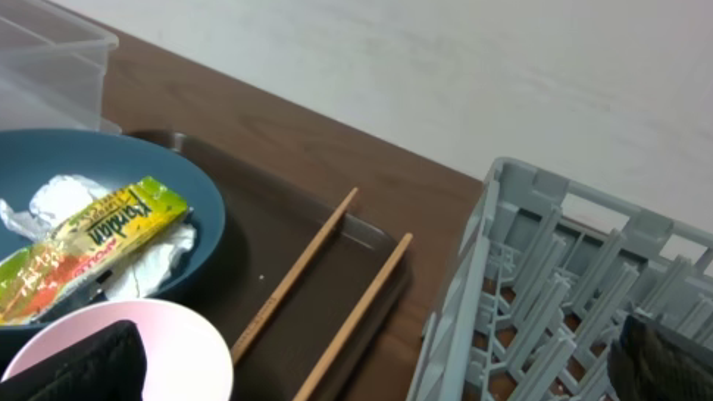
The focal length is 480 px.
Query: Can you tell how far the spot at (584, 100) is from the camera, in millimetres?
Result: The spot at (584, 100) sits about 529 millimetres away.
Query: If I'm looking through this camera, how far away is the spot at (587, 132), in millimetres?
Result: The camera is 540 millimetres from the spot at (587, 132).
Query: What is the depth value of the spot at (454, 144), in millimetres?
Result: That's 604 millimetres.
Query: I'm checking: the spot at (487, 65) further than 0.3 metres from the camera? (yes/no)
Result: yes
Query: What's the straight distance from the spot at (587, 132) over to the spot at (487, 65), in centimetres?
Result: Looks like 14.0 centimetres.
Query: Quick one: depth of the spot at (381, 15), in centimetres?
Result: The depth is 57.7 centimetres.
